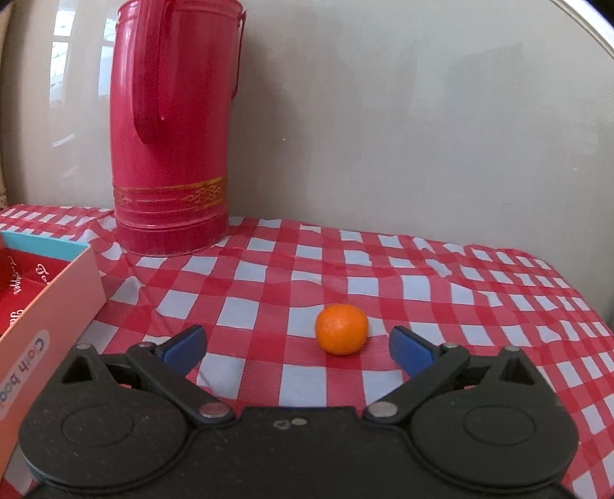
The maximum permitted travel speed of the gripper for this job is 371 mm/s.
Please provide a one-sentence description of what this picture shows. The picture shows a black gripper with blue fingertips in front of a small round orange fruit on a red and white checked cloth, with a tall red jug-like container behind it and part of a pink box at the left.
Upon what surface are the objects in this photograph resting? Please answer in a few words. A red and white checked cloth
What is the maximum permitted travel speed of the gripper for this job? The maximum permitted travel speed of the gripper is 371 mm/s.
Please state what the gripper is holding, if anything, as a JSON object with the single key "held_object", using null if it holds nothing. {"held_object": null}
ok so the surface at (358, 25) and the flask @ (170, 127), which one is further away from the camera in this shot the surface at (358, 25)
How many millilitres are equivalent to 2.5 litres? A volume of 2.5 litres is equivalent to 2,500 millilitres.
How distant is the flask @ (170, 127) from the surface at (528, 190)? ~53.9cm
